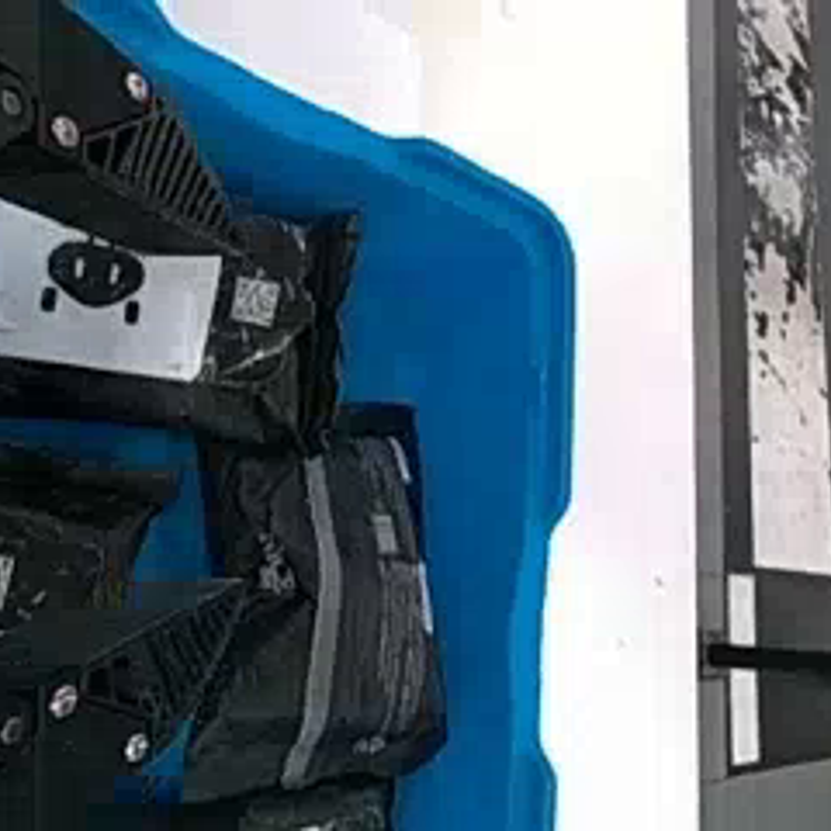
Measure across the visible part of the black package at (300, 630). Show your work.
True span ≈ 10.7 cm
Endpoints: (281, 454), (317, 781)
Span in the image = √((317 − 281)² + (781 − 454)²) = 329 px
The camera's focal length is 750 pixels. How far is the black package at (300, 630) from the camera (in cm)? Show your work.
Depth = focal length × true span / span in the image = 750 × 10.7 / 329 = 24.4 cm
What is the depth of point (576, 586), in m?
0.37
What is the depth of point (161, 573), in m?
0.25
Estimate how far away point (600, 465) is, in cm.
39.8
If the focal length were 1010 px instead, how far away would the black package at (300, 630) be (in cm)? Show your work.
Depth = focal length × true span / span in the image = 1010 × 10.7 / 329 = 32.8 cm
